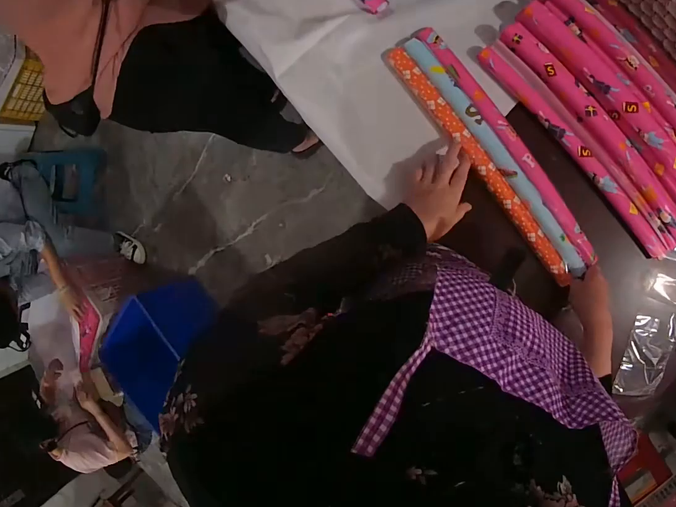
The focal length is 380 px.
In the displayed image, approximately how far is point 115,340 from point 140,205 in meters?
0.675

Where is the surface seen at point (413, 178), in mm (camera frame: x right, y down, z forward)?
(109, -110, 540)

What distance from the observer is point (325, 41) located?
0.584 meters

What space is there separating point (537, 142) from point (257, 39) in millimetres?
535

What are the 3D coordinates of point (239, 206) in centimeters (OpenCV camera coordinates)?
(-41.8, -18.6, 155.5)

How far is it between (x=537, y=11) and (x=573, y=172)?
0.275 meters

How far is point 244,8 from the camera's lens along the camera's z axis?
0.607 metres

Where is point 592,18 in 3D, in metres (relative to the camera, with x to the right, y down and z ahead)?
(0.370, -0.365, 0.404)

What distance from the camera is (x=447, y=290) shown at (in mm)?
289

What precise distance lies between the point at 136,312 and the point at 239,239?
54.2 cm

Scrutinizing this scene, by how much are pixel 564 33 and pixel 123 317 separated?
5.314 feet

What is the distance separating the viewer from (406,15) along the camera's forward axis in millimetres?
548

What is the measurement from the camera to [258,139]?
106.3cm

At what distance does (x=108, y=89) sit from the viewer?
1.691 feet

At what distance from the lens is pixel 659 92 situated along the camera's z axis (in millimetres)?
389

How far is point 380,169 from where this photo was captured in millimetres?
611

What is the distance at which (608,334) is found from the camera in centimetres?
43.7
